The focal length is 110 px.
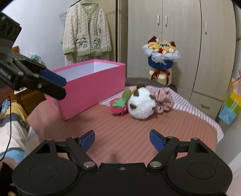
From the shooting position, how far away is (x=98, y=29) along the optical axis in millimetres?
1028

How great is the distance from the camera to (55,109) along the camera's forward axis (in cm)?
32.6

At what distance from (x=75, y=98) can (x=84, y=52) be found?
3.029 ft

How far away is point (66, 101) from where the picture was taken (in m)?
0.28

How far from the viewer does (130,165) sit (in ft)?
0.19

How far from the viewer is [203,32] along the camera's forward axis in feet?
1.91

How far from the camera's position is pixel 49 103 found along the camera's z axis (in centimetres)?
37.2

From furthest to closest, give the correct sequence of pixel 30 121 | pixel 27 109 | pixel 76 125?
pixel 27 109, pixel 30 121, pixel 76 125

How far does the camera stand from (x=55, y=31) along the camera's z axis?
1.11 meters

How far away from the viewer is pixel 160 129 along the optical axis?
0.28m

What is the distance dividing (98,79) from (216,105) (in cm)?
107.8

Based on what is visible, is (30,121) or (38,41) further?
(38,41)

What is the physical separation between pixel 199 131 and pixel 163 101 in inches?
5.83

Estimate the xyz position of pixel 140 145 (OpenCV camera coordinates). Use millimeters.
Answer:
(43, 87, 237)

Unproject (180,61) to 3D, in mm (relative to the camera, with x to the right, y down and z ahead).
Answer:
(520, -392, 832)

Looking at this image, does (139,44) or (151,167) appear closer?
(151,167)

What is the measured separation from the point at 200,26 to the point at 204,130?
2.886 feet

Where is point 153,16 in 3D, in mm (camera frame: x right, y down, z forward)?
(289, -809, 742)

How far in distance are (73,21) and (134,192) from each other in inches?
49.30

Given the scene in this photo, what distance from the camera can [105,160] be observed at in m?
0.20

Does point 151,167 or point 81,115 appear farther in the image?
point 81,115

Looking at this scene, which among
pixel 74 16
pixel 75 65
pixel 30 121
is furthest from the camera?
pixel 74 16

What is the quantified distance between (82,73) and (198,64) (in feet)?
2.96
